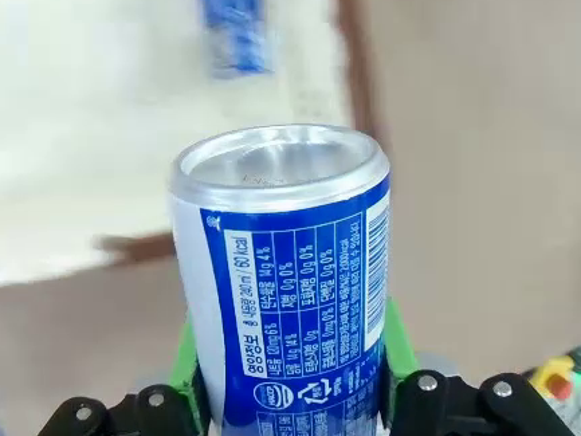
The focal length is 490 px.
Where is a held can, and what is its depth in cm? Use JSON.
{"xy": [285, 303], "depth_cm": 9.8}
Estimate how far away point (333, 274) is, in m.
0.098
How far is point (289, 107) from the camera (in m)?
0.430
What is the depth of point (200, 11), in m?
0.402
